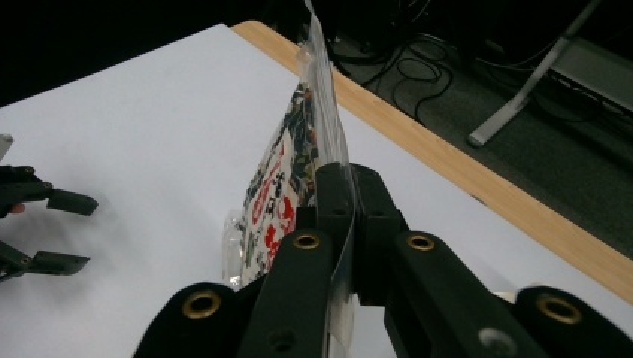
For point column 472, row 240 and point column 282, row 158, which is farther from the camera? point column 472, row 240
Need the closer of point column 423, row 184 and point column 563, row 69 to the camera. point column 423, row 184
distance camera point column 405, row 214
Give it in millimeters. Number only. 394
how far away is point column 482, row 224 from the camera in this shot
Give it in millimeters. Number only. 395
How much distance lies between point column 405, row 214 and point column 423, row 184, point to point? Give it in millimeters. Number only. 56
If I'm looking through this camera, how far away is point column 187, row 97? Give it in millimeters. Number only. 481
dist point column 563, row 69 to point column 187, row 97? Give it in millimeters. Number only. 1494
